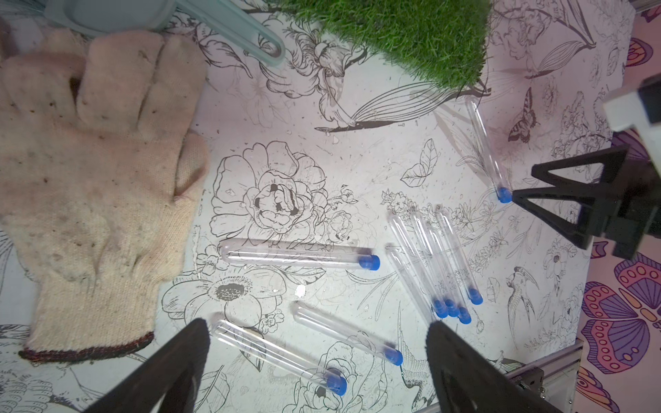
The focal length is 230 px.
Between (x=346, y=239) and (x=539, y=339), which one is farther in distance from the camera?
(x=539, y=339)

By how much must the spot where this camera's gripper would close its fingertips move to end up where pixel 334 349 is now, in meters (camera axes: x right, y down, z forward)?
(0.016, 0.102, 0.160)

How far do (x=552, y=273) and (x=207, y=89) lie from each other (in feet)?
2.15

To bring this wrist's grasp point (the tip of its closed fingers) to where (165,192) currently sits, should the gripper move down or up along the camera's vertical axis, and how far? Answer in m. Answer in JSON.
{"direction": "up", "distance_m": 0.057}

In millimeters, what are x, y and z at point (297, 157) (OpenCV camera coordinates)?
(-20, -39, 217)

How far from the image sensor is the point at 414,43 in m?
0.23

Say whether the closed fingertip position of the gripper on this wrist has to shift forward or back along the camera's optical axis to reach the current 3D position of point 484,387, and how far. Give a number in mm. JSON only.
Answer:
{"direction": "back", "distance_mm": 26}

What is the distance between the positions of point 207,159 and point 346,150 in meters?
0.13

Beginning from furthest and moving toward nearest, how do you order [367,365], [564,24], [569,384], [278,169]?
[569,384]
[564,24]
[367,365]
[278,169]

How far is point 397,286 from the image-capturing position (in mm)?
286

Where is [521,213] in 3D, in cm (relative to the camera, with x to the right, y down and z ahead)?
(34.0, 1.8, 38.9)

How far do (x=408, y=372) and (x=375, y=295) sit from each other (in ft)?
0.43

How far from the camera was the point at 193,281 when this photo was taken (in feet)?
0.62

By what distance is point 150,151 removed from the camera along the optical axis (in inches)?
6.29

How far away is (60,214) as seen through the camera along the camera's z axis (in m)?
0.14

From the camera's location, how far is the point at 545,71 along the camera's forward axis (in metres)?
0.38

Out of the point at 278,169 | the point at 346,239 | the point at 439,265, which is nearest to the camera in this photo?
the point at 278,169

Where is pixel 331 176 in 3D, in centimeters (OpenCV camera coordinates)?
(1.2, -2.5, 23.3)

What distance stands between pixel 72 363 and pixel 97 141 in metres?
0.15

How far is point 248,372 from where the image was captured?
0.22 metres

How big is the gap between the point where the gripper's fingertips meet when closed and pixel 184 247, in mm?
133

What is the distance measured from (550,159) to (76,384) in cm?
66.4

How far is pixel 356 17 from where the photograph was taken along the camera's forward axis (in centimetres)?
19.7

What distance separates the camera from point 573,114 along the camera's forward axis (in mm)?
431

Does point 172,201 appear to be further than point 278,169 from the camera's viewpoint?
No

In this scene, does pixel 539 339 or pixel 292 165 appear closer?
pixel 292 165

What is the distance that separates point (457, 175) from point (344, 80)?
198 mm
